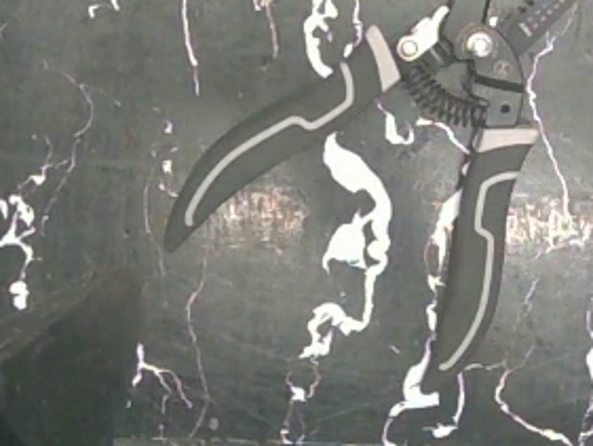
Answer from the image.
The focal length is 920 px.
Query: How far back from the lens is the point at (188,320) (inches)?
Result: 13
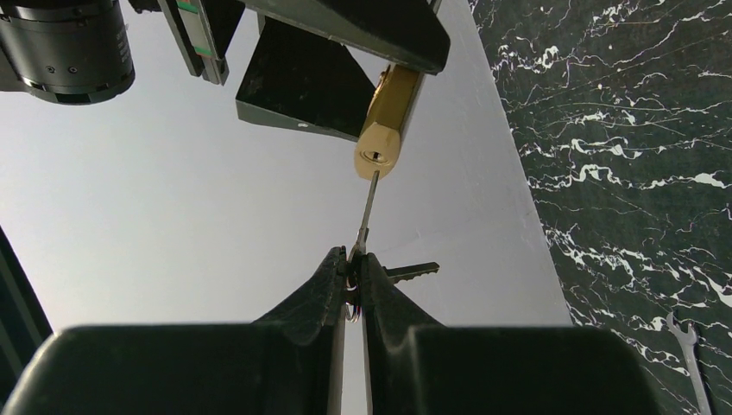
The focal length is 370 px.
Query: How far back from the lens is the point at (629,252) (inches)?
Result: 20
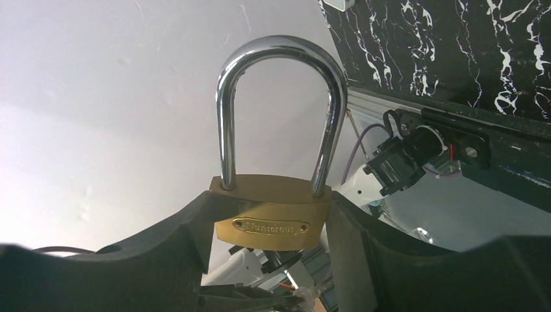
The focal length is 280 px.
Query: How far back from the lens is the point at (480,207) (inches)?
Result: 21
